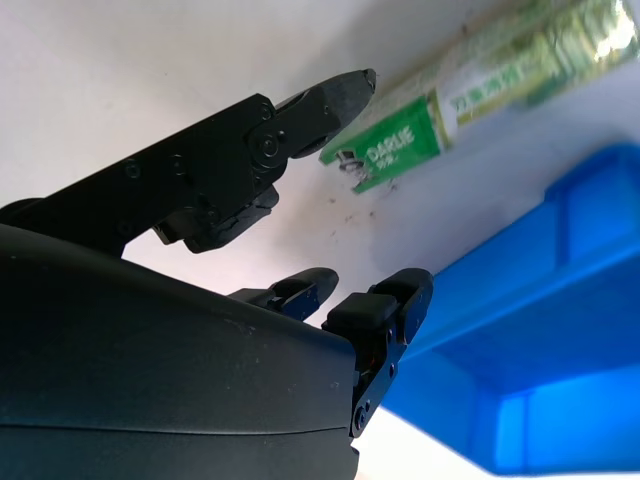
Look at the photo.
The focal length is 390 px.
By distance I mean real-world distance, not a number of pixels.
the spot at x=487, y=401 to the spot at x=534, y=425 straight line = 0.039 meters
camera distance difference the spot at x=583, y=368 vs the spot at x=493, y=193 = 0.073 meters
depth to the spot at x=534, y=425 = 0.315 meters
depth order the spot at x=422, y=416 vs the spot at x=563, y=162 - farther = the spot at x=422, y=416
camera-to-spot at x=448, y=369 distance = 0.335 meters
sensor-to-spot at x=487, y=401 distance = 0.340 meters
